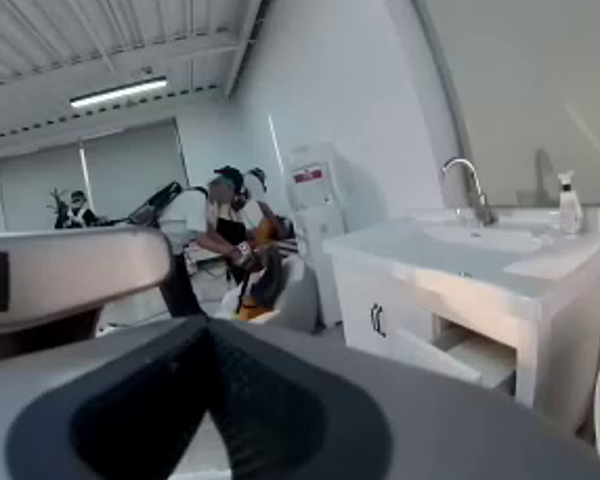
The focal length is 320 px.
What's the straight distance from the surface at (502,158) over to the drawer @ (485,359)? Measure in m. 0.81 m
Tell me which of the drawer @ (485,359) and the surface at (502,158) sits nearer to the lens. the drawer @ (485,359)
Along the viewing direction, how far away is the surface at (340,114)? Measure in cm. 202 cm
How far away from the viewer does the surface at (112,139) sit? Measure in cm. 361 cm
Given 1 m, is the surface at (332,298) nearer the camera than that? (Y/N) N
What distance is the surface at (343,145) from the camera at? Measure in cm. 214 cm
